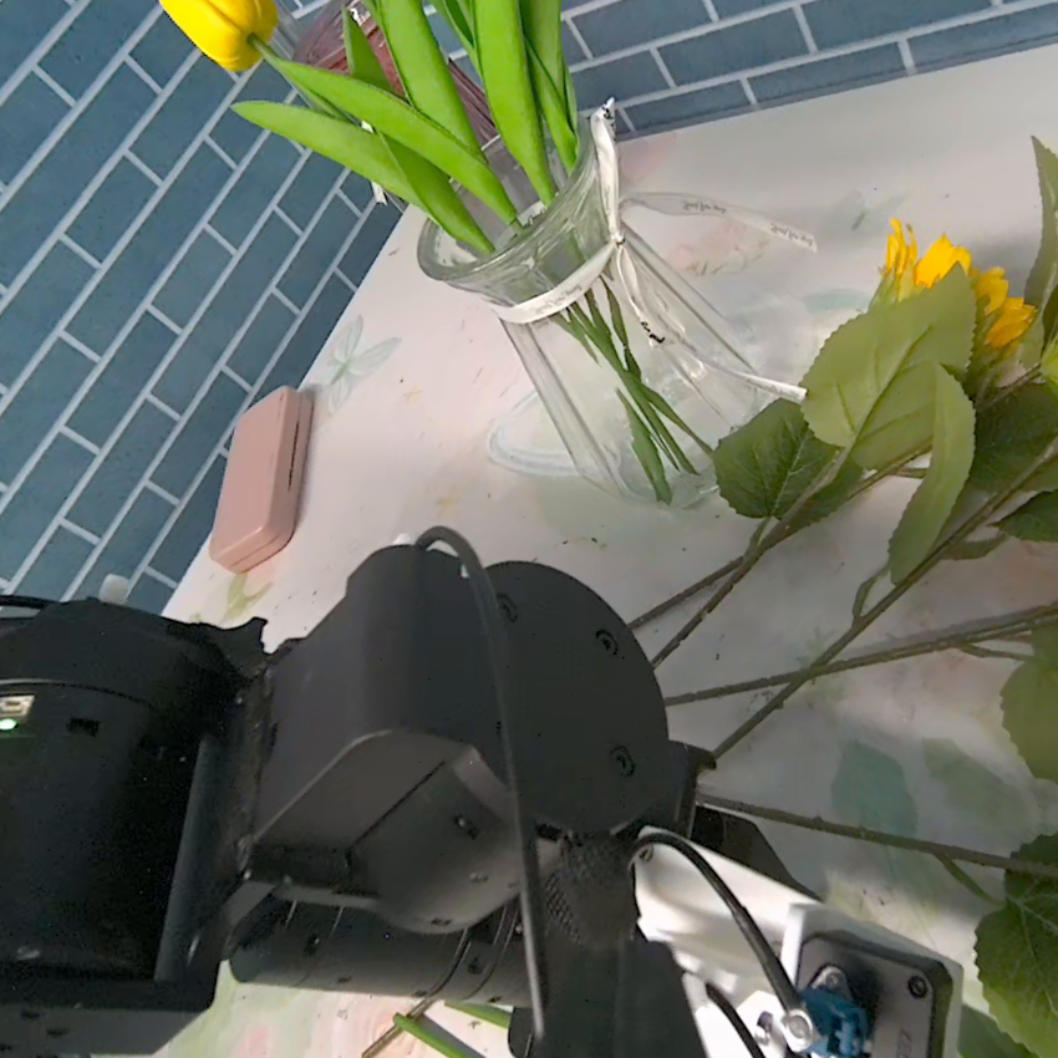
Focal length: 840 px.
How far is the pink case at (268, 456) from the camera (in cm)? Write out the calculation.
True span ~ 15.9 cm
Edge pixels: (245, 570), (283, 388)
Span in the image = sqrt((283 - 245)**2 + (570 - 388)**2) = 186 px
Depth = focal length * true span / span in the image = 840 * 15.9 / 186 = 71.8 cm
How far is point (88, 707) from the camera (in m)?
0.152
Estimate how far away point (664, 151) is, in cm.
66.2
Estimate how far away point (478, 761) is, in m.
0.145
